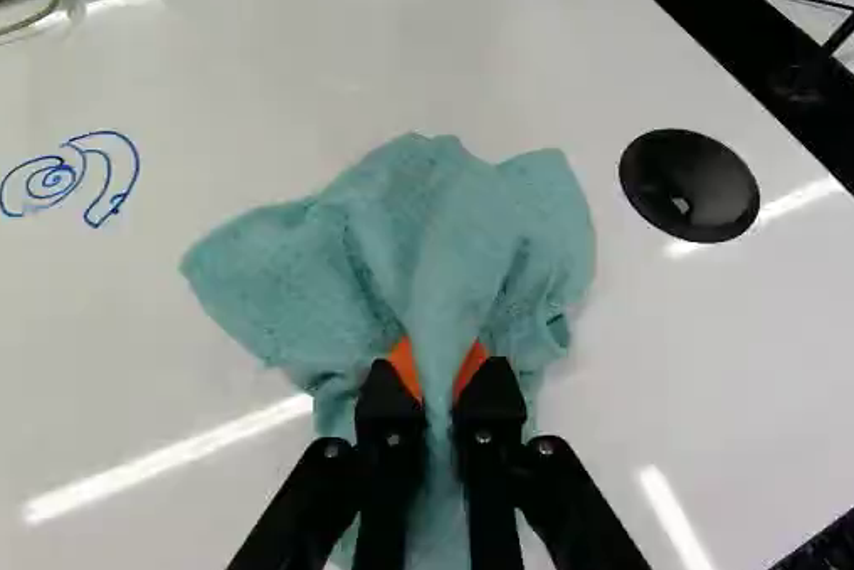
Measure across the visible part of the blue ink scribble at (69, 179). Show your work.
Physical size ≈ 8.6 cm
Edges: (4, 179), (137, 179)
Size in the image = 137 - 4 = 133 px
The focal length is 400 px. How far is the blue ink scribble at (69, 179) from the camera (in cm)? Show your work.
Depth = focal length * physical size / size in the image = 400 * 8.6 / 133 = 25.9 cm
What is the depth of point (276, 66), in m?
0.296
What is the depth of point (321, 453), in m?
0.122
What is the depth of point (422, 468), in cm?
12.6
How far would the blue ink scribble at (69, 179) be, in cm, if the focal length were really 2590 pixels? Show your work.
Depth = focal length * physical size / size in the image = 2590 * 8.6 / 133 = 167.5 cm
